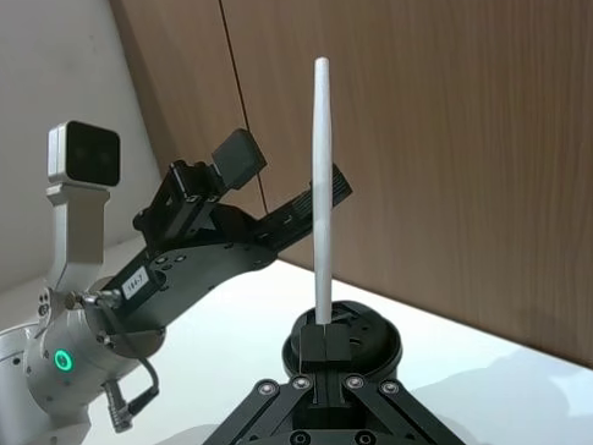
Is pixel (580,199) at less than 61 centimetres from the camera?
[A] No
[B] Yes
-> [B]
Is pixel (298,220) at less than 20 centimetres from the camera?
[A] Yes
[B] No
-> [B]
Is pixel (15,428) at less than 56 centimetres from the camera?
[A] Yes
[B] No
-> [A]
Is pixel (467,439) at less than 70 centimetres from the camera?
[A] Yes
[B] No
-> [A]
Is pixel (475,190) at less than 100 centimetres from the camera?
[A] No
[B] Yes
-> [B]
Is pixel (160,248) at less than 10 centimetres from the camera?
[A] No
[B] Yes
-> [A]
